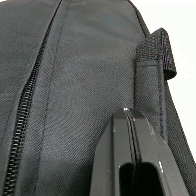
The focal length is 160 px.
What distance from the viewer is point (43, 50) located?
0.403 feet

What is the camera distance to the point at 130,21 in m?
0.169

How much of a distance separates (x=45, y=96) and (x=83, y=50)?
2.05 inches

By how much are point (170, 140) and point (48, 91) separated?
0.074 metres

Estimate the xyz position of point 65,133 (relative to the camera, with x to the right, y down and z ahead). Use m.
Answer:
(-0.016, 0.018, 0.084)

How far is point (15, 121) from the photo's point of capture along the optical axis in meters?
0.084

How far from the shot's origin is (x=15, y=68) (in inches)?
4.57

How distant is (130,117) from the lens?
0.251 ft

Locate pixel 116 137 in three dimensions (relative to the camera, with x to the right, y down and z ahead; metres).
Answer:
(0.008, 0.016, 0.066)

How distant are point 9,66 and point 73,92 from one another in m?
0.054

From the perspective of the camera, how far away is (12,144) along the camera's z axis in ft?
0.253

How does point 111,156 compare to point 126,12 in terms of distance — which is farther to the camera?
point 126,12

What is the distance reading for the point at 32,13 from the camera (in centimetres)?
16.9

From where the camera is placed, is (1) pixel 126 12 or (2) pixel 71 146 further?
(1) pixel 126 12

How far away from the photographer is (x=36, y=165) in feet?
0.242

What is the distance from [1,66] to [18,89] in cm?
3.6

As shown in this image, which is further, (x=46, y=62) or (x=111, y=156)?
(x=46, y=62)
